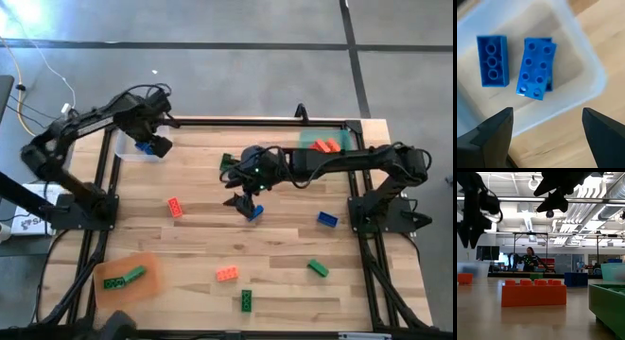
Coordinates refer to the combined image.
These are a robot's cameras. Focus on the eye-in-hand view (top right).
Does reaching the tray at pixel column 583, row 73 mean moving the hand left or right?
a: right
b: left
=> a
How far does the camera sit from the tray at pixel column 583, row 73?
a: 21 cm
b: 12 cm
c: 36 cm
=> a
